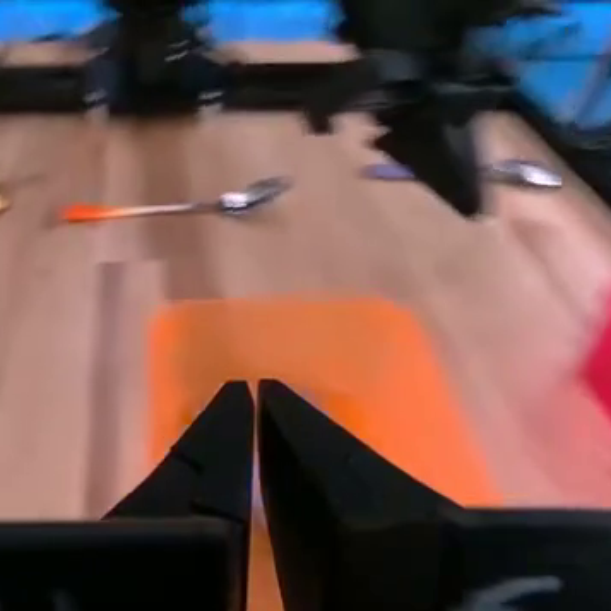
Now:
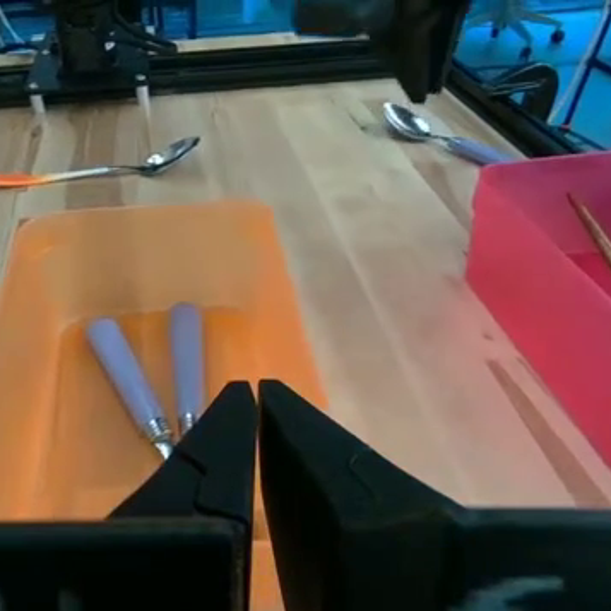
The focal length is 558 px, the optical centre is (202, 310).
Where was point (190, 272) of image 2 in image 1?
[310, 361]
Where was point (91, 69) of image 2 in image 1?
[156, 81]
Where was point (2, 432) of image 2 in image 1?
hidden
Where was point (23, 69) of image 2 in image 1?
[71, 70]
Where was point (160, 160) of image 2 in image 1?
[242, 200]
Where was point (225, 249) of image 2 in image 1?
[352, 341]
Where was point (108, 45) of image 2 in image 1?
[176, 56]
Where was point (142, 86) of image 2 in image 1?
[210, 103]
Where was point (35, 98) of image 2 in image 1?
[94, 111]
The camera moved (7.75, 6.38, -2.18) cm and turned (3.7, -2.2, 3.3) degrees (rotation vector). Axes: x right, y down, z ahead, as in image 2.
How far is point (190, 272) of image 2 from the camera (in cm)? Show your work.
Match in image 1: (310, 361)
Lens distortion: small
With the camera's turn undone = (310, 361) rotated by (-3.7, 2.2, -3.3) degrees = (337, 391)
Shift in x = 337 - 190 = 147 px
Pixels from centre = 337 - 202 = 135 px
Depth = (focal length * move right - pixels from centre * move ahead) / shift = (558 * 7.75 - 135 * (-2.18)) / 147 = (4324.5 - (-294.3)) / 147 = 4618.8 / 147 = 31.4 cm
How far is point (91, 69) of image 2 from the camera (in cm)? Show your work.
Match in image 1: (156, 81)
Lens distortion: small
With the camera's turn undone = (156, 81) rotated by (-3.7, 2.2, -3.3) degrees = (167, 125)
Shift in x = 167 - 91 = 76 px
Pixels from centre = 167 - 202 = -35 px
Depth = (focal length * move right - pixels from centre * move ahead) / shift = (558 * 7.75 - (-35) * (-2.18)) / 76 = (4324.5 - 76.3) / 76 = 4248.2 / 76 = 55.9 cm
